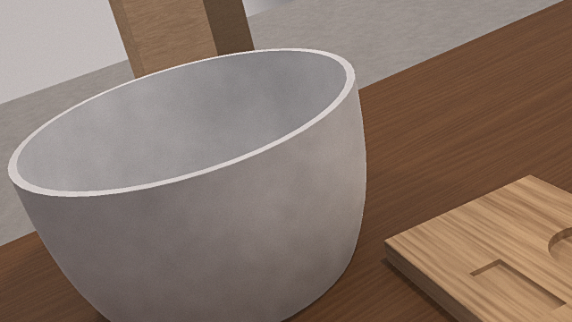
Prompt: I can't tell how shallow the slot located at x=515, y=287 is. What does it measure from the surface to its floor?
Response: 0.3 cm.

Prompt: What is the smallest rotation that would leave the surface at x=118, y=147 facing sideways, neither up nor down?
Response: 4°.

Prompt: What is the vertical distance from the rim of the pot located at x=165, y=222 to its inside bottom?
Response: 10.8 cm.

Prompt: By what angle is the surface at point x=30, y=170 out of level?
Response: 90°.

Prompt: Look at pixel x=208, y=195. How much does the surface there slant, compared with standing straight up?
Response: 0°.

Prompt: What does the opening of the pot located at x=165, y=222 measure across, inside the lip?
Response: 20.3 cm.

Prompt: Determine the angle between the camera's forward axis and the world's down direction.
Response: 66°.

